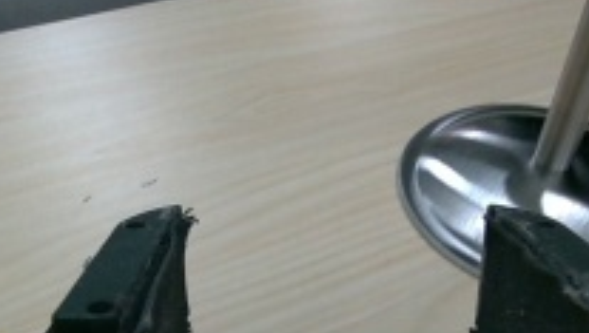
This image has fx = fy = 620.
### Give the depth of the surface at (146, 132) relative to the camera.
Approximately 35.8 cm

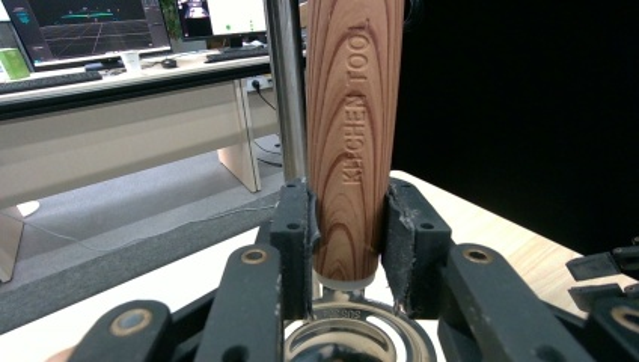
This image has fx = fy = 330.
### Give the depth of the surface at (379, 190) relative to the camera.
Approximately 9.3 cm

